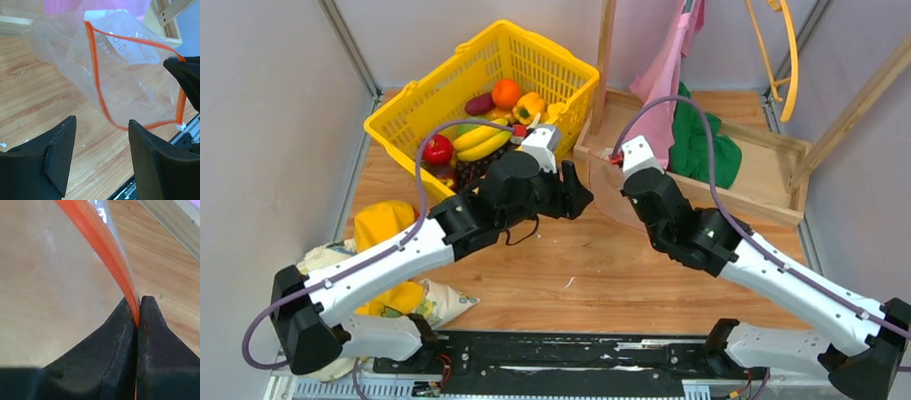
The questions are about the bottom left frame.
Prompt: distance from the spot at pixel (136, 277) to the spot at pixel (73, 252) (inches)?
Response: roughly 2.9 in

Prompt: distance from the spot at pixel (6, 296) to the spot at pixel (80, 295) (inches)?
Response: roughly 2.8 in

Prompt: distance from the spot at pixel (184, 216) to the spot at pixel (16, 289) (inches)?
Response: roughly 7.1 in

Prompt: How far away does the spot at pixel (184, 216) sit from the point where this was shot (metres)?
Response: roughly 0.378 m

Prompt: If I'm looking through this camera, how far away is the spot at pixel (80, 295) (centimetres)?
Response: roughly 38.9 cm

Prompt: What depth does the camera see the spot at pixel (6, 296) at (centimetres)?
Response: roughly 36.7 cm

